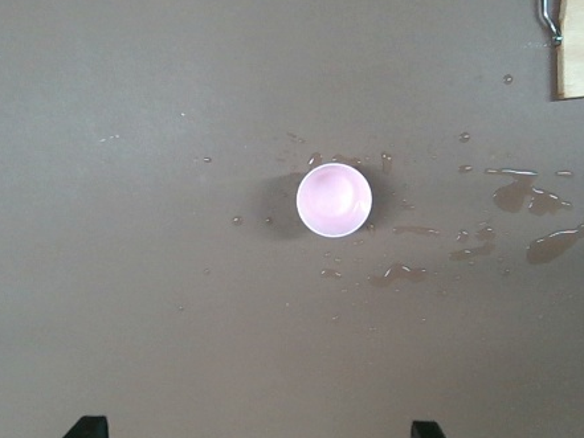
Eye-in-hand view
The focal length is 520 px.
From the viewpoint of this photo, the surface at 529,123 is 23.5in away.
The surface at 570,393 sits 25.3in from the camera.
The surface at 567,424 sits 25.5in from the camera.
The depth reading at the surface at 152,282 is 25.0in.
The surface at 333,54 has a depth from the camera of 23.3in.
